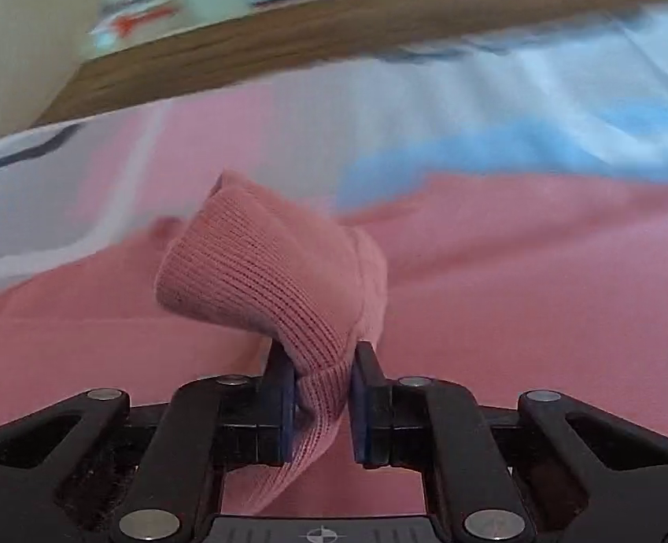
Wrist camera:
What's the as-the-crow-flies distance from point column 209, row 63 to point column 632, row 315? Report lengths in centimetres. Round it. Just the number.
157

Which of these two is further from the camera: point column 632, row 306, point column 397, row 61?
point column 397, row 61

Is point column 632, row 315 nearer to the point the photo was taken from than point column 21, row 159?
Yes

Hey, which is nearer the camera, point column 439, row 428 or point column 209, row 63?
point column 439, row 428

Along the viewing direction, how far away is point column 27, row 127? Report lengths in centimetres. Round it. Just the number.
160

